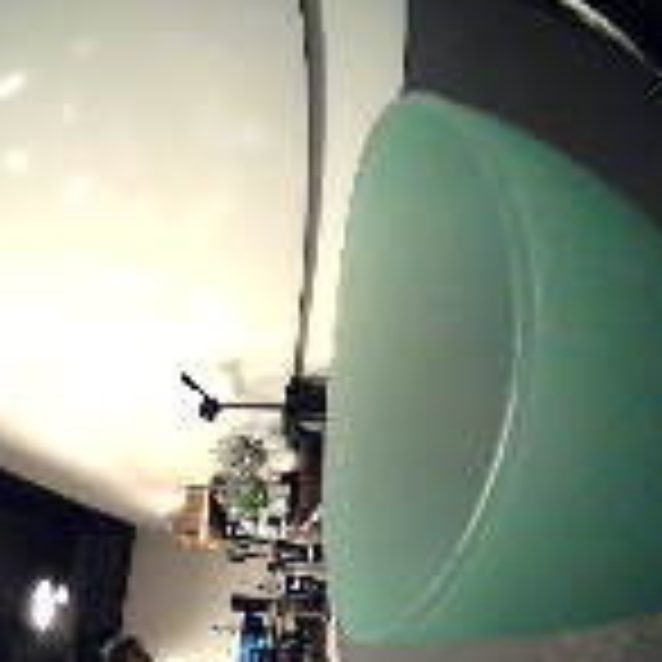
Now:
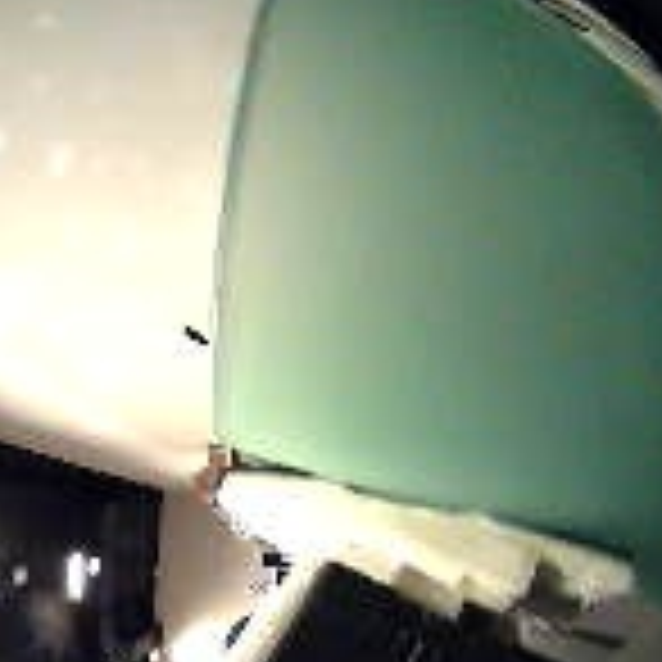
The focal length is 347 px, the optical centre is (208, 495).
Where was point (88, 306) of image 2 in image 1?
[91, 343]
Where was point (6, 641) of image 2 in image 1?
out of view
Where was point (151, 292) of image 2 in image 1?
[153, 339]
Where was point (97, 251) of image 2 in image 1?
[108, 295]
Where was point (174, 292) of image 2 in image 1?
[174, 341]
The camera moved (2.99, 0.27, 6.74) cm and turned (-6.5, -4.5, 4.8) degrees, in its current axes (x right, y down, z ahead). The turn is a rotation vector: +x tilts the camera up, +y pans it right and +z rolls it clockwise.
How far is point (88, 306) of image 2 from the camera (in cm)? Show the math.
In image 1: (91, 343)
Lens distortion: too large to triangulate
Depth by eye ≈ 113.4 cm
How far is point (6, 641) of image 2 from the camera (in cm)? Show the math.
In image 1: out of view, so can't triangulate
Depth by eye ≈ 324.6 cm
